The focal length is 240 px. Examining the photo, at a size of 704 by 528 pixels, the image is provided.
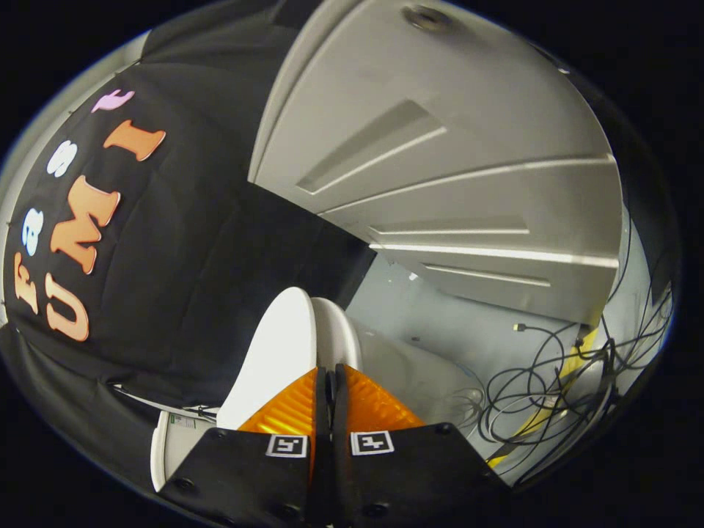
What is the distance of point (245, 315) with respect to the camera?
38.38 inches

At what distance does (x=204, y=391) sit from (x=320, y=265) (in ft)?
3.531

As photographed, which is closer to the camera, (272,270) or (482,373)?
(482,373)

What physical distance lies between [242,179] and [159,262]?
0.513 meters

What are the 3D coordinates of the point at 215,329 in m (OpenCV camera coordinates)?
(-0.615, 0.344, 0.905)

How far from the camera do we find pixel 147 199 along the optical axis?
1.994 feet

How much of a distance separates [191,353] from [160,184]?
0.890 m

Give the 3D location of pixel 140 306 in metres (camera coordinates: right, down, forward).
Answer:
(-0.886, 0.204, 0.677)

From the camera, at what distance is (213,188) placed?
76.1 cm

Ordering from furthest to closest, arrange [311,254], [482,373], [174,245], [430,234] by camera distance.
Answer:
1. [311,254]
2. [174,245]
3. [482,373]
4. [430,234]

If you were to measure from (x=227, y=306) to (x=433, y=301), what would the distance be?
837 mm

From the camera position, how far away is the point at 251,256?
0.923 meters

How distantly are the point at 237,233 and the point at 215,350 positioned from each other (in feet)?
2.154

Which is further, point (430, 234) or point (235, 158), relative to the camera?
point (235, 158)

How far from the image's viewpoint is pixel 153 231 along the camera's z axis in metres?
0.659

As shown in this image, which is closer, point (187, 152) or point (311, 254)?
point (187, 152)

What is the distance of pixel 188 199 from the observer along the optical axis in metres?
0.713

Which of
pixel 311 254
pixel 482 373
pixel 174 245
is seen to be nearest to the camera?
pixel 482 373

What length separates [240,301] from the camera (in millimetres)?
945

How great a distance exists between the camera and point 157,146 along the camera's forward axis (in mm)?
560

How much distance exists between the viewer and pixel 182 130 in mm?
600

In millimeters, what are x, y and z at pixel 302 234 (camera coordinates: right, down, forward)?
(-218, -152, 1028)

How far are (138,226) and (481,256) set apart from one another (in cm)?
104.8
